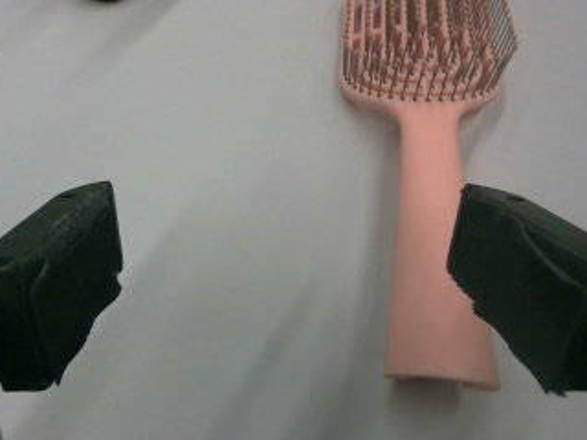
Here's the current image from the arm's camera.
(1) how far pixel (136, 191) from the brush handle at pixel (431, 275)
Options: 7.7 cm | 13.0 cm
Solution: 13.0 cm
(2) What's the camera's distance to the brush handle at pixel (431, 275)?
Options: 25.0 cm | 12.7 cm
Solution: 12.7 cm
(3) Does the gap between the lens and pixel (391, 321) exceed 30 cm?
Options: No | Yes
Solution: No
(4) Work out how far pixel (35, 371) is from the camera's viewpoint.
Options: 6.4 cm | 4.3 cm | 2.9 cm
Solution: 6.4 cm
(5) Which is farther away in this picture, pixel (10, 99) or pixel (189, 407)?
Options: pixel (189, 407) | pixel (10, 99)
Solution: pixel (10, 99)
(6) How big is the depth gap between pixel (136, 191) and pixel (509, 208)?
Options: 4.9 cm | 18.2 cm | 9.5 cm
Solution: 9.5 cm
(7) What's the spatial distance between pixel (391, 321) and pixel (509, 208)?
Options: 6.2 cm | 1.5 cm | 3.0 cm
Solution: 6.2 cm
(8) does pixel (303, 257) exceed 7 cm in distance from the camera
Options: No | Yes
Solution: Yes
